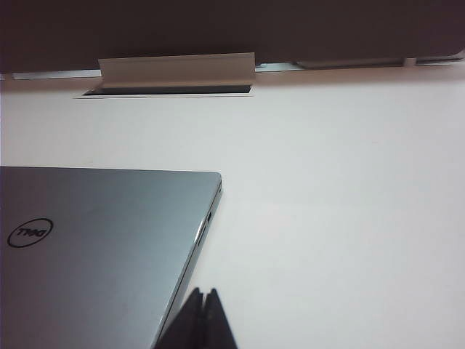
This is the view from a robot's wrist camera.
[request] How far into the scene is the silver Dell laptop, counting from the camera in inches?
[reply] 10.9 in
